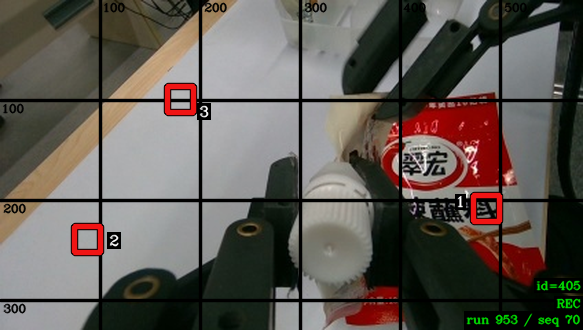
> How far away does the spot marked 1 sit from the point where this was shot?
26.2 centimeters
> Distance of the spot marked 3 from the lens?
42.0 centimeters
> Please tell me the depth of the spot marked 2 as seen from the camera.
31.8 centimeters
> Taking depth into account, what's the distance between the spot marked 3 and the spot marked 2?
21.0 centimeters
